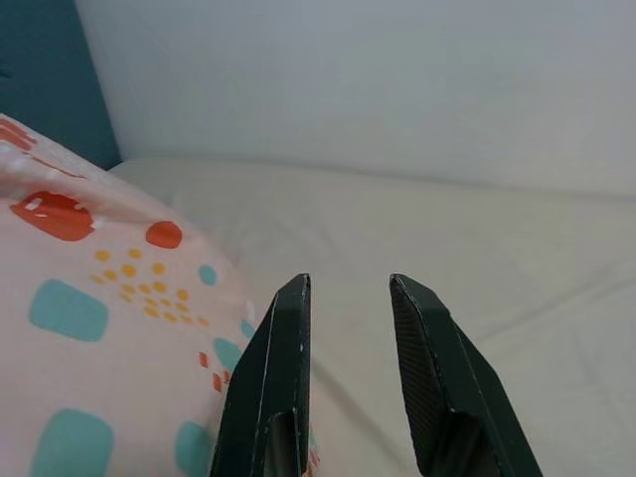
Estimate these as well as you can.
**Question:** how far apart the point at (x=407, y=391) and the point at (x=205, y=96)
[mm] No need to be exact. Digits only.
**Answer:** 885

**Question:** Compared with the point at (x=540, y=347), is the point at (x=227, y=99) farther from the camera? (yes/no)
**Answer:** Yes

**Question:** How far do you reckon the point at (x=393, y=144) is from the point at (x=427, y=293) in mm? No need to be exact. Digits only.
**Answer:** 809

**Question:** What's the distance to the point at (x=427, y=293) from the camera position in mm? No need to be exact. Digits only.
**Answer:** 95

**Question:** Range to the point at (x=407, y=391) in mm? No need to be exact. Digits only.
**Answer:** 89

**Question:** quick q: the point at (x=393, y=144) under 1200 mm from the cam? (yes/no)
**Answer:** Yes

